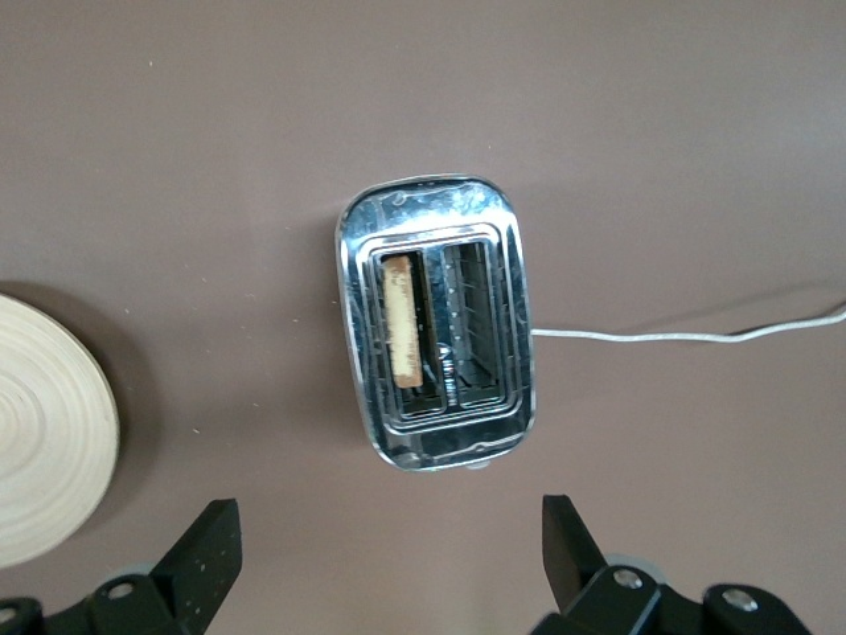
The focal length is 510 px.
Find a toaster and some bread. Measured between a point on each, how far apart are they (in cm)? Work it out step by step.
Toaster: at (436, 323), depth ≈ 42.5 cm
Bread: at (401, 339), depth ≈ 42.6 cm
Difference in the image plane ≈ 3.2 cm
Depth difference = 42.6 − 42.5 = 0.1 cm
Total distance = √(difference in the image plane² + depth difference²) = √(3.2² + 0.1²) = 3.2 cm
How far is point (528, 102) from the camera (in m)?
0.584
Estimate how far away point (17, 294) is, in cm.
54.6
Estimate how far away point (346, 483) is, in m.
0.620
